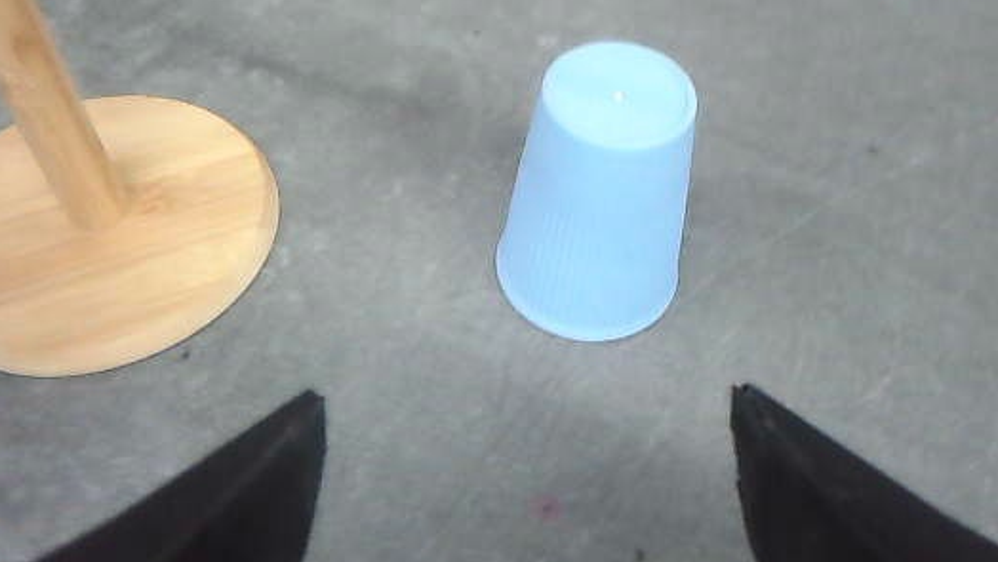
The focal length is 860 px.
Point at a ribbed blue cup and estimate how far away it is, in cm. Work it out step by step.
Position in the image: (591, 242)
Edge pixels: (568, 338), (644, 48)
Size in the image = √((644 - 568)² + (338 - 48)²) = 300 px
Actual size ≈ 12.6 cm
Distance = focal length · actual size / size in the image = 860 · 12.6 / 300 = 36.1 cm
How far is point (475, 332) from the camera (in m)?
0.373
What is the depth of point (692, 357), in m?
0.372
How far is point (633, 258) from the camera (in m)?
0.343
